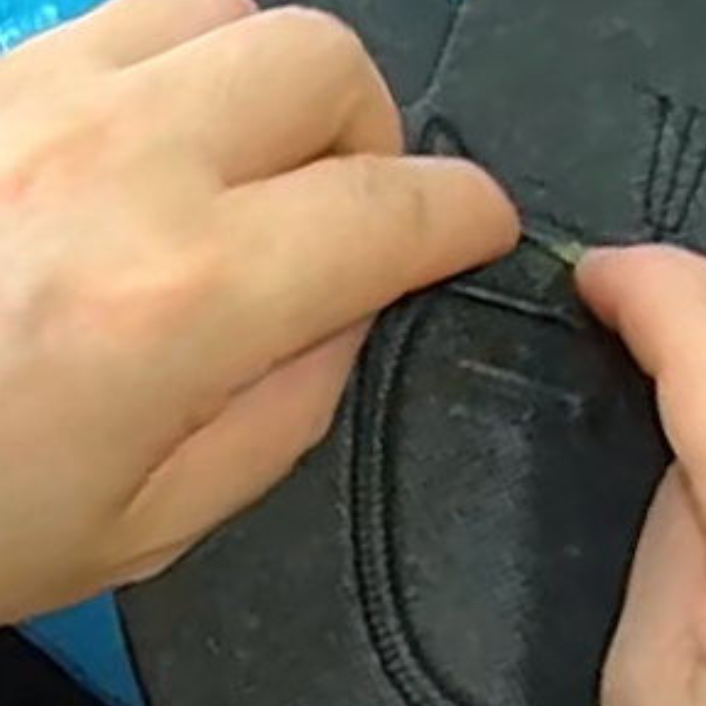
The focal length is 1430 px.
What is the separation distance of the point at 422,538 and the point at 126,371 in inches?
2.84

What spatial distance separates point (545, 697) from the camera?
9.12 inches

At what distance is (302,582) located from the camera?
0.234 m

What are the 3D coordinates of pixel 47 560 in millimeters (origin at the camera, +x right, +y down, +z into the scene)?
(-42, 28, 197)

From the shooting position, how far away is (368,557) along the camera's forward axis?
23.5cm

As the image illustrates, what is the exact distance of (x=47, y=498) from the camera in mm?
188

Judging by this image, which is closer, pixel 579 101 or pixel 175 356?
pixel 175 356

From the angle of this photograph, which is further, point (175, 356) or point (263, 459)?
point (263, 459)

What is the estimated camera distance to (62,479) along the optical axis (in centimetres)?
18.6

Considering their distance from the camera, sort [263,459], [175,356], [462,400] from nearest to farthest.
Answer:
[175,356] < [263,459] < [462,400]

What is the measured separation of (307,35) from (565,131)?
0.063 meters

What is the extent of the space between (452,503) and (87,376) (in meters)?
0.078

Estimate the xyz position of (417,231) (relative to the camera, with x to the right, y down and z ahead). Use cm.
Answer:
(0.9, -1.8, 20.7)

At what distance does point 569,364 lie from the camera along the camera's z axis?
24.4cm

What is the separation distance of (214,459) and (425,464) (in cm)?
4.1

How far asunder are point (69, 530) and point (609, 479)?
0.299 feet

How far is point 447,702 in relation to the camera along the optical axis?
23.2 cm

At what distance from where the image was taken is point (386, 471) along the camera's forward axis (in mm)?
237

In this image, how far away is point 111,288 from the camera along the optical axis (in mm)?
180

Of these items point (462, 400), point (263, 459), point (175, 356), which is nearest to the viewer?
point (175, 356)

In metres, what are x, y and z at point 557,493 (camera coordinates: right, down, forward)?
(0.033, 0.023, 0.238)
